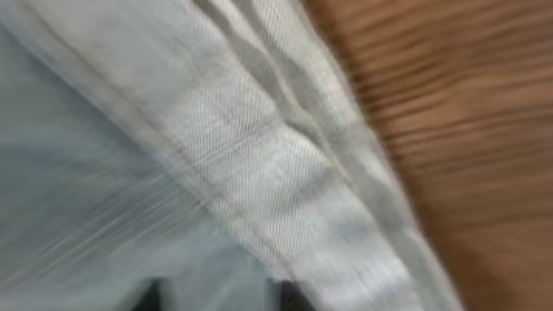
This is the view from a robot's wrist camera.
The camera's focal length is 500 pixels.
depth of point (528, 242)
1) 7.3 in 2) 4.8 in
2
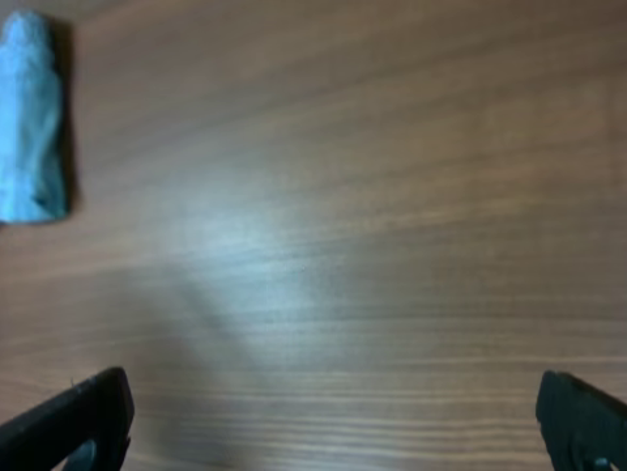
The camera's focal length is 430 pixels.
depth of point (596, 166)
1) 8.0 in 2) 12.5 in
2
